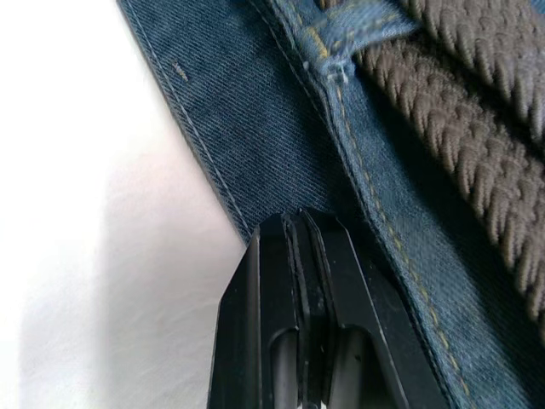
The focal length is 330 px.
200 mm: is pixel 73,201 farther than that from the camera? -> Nope
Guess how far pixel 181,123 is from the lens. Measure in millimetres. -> About 103 mm
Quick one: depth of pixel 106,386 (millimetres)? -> About 90 mm
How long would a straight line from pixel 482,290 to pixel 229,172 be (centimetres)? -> About 7.0 cm
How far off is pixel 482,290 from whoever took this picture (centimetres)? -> About 7.4 cm
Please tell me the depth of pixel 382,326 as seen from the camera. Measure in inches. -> About 2.2 in
